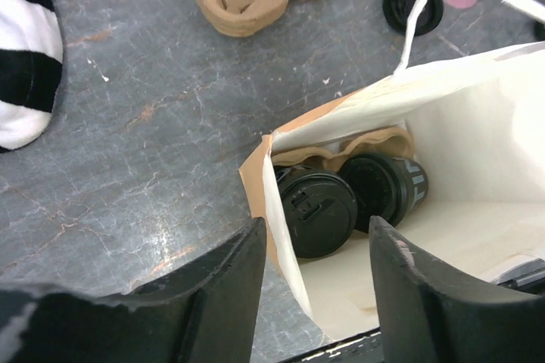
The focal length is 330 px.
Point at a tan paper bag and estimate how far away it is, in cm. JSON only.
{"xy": [495, 109], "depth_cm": 27.6}
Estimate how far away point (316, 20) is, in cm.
45.4
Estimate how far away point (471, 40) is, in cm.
53.6
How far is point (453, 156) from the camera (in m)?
0.35
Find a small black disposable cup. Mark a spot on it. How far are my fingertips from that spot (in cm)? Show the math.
Where the fingertips would meet: pixel (316, 223), depth ≈ 14.9 cm
Small black disposable cup: pixel (385, 179), depth ≈ 34.6 cm
Forward = object depth - fingertip depth = 34.6 - 14.9 = 19.7 cm
Right of the fingertips ≈ 7.0 cm
Down from the fingertips ≈ -2.2 cm
Total distance = sqrt(forward^2 + right^2 + down^2) = sqrt(19.7^2 + 7.0^2 + (-2.2)^2) = 21.0 cm
